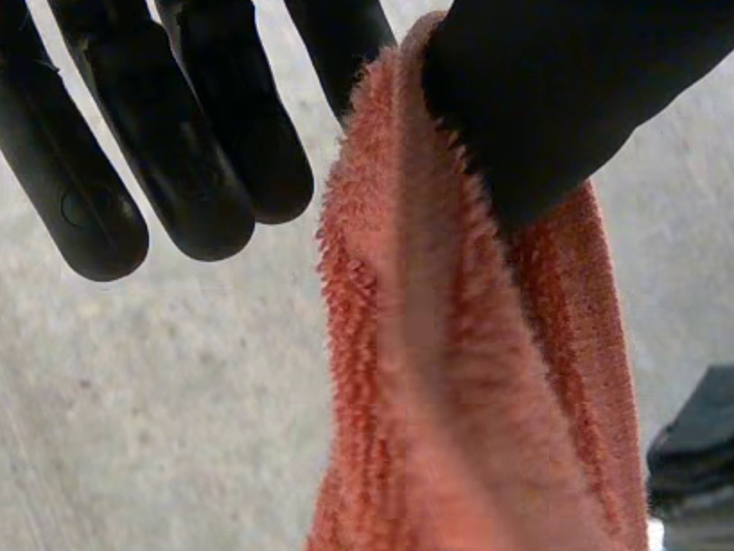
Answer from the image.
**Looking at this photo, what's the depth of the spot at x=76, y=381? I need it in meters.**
That's 0.663 m.

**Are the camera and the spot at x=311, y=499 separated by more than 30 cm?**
yes

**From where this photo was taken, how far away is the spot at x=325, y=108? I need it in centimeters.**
Roughly 91.8 cm from the viewpoint.

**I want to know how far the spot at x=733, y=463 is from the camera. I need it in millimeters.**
Roughly 580 mm from the viewpoint.

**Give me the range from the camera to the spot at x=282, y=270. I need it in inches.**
Close to 32.2 in.

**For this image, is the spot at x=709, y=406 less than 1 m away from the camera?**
yes

